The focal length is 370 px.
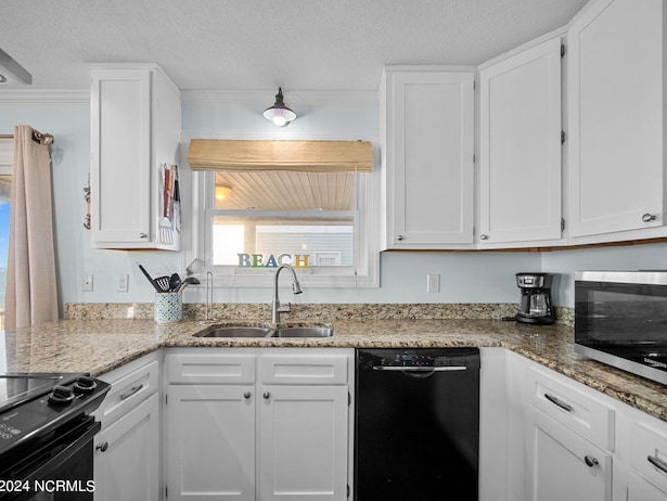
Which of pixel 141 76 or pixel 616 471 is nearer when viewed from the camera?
pixel 616 471

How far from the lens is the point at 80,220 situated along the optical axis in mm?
2388

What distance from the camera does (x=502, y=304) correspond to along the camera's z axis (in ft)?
7.83

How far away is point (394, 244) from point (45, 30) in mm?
2019

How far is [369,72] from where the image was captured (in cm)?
213

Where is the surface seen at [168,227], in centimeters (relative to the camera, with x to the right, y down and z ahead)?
(-97, -14, 216)

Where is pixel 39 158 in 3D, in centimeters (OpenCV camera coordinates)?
(-184, -57, 229)

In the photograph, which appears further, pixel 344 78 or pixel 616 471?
pixel 344 78

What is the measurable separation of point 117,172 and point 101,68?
59 cm

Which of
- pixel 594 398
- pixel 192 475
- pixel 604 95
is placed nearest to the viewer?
pixel 594 398

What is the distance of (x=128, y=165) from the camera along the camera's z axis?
2042 mm

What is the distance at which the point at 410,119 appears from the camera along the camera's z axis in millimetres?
2053

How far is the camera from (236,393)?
1.74 metres

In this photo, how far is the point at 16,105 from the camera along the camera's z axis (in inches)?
93.3

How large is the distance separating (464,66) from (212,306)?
81.3 inches

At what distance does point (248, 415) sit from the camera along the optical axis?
173 centimetres

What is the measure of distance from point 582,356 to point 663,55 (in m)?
1.08

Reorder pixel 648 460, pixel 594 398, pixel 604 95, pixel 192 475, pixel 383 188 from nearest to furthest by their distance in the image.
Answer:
pixel 648 460 < pixel 594 398 < pixel 604 95 < pixel 192 475 < pixel 383 188

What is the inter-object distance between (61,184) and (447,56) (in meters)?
2.49

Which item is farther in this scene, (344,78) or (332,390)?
(344,78)

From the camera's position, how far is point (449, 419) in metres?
1.72

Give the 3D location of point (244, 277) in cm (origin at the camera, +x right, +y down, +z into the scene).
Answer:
(-57, 17, 237)

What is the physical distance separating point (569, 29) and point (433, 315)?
165cm
